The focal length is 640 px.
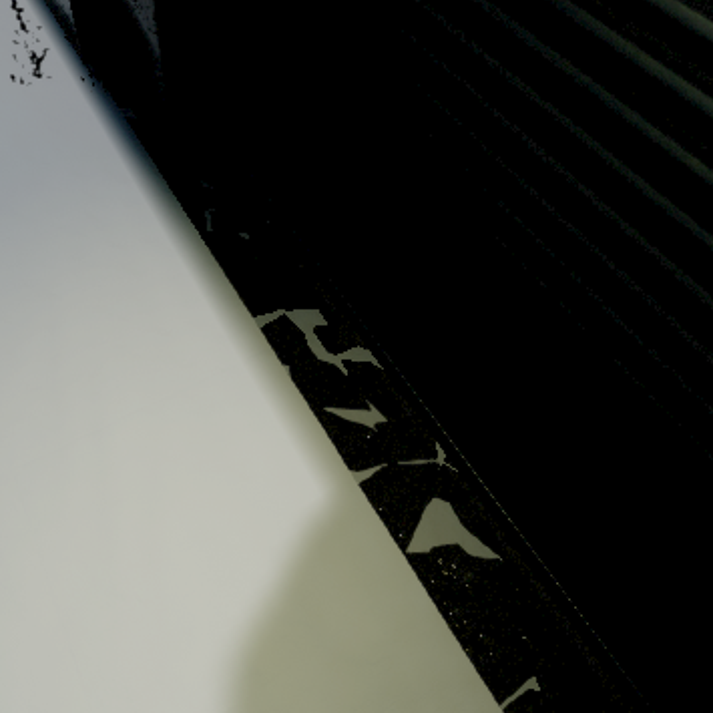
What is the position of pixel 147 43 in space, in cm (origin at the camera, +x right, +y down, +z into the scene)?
(-123, -184, 350)

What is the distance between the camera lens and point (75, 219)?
353cm

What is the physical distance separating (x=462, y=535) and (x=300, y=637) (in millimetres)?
852

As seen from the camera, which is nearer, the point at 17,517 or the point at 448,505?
the point at 17,517

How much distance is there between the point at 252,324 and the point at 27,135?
2.01 m

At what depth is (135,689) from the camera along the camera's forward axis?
8.24 feet

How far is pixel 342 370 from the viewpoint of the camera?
343cm

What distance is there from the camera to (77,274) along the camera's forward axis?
3.35 meters

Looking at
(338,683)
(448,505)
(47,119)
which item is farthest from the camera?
(47,119)

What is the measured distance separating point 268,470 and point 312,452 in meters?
0.21

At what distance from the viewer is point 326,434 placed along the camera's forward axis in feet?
10.1

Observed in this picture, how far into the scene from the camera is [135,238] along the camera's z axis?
3511mm

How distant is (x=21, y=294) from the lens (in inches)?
128

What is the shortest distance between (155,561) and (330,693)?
2.73 feet

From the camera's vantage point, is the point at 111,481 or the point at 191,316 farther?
the point at 191,316

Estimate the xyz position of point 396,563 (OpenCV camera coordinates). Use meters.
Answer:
(0.16, 0.82, 2.84)

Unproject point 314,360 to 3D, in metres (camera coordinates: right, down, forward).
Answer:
(-0.23, -0.01, 3.44)

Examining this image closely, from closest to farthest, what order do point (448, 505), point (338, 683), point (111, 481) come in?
1. point (338, 683)
2. point (111, 481)
3. point (448, 505)

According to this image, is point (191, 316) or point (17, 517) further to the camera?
point (191, 316)

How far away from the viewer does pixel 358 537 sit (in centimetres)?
287

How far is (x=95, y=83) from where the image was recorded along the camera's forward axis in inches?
164

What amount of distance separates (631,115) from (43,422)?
8.78ft

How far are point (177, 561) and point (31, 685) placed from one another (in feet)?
1.99
